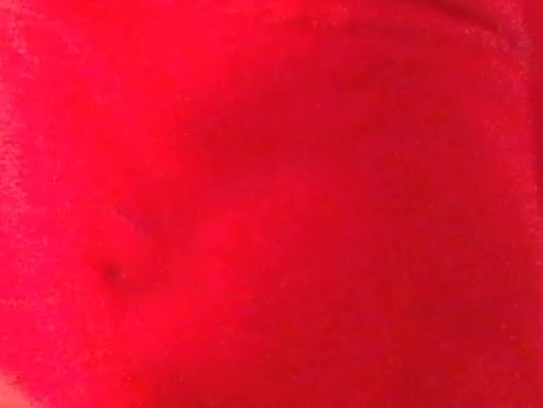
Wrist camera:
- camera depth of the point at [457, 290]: 2.6 inches.
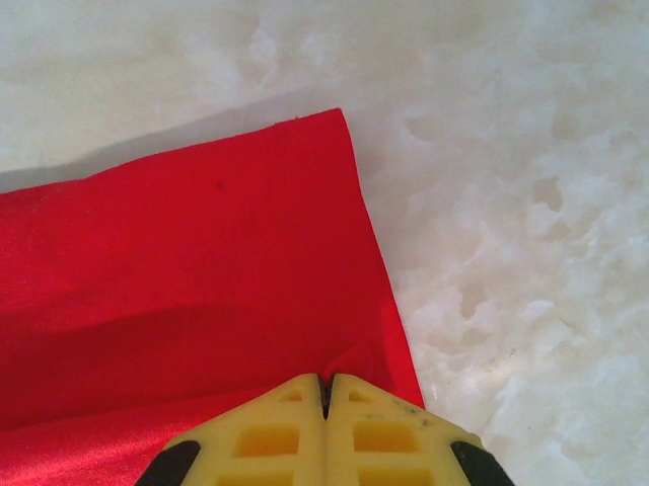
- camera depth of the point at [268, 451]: 2.8 inches.
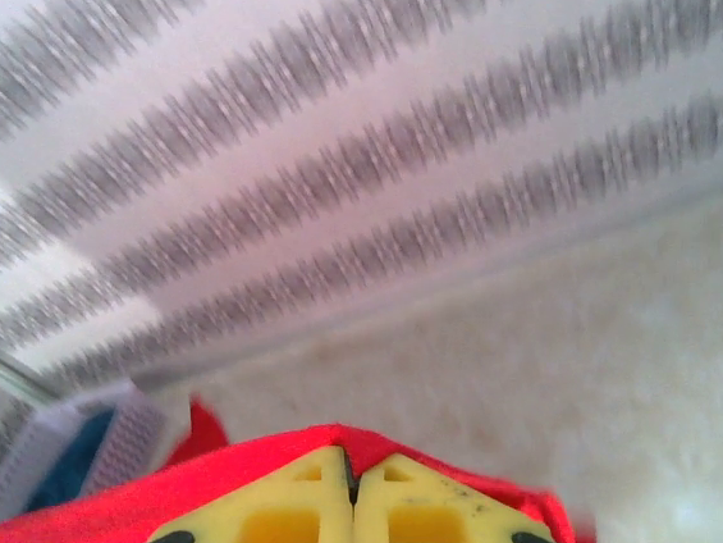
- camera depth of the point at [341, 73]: 21.1 inches.
